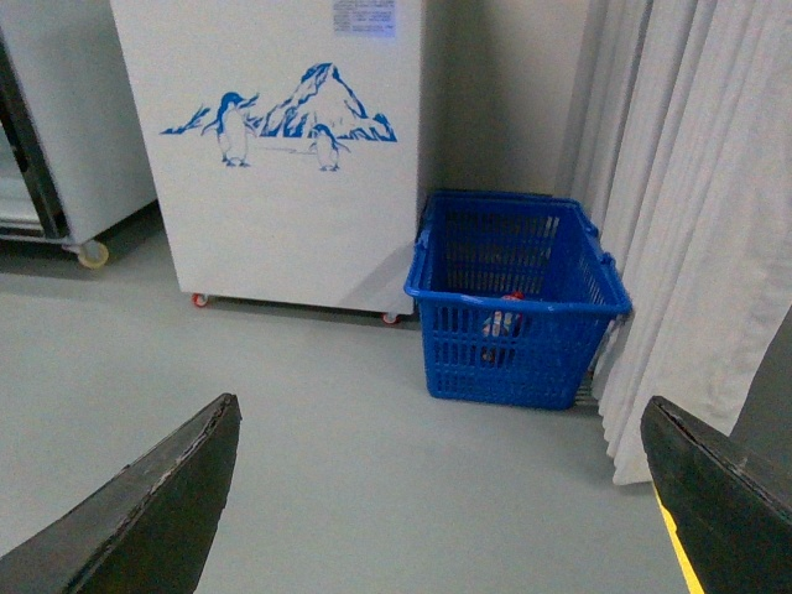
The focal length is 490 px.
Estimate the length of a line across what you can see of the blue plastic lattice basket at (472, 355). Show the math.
Actual size ≈ 33.0 cm
Edge pixels: (404, 289), (629, 310)
Size in the image = √((629 - 404)² + (310 - 289)²) = 226 px
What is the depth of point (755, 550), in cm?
7.3
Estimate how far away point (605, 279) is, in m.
0.78
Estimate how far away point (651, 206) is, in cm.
67.5
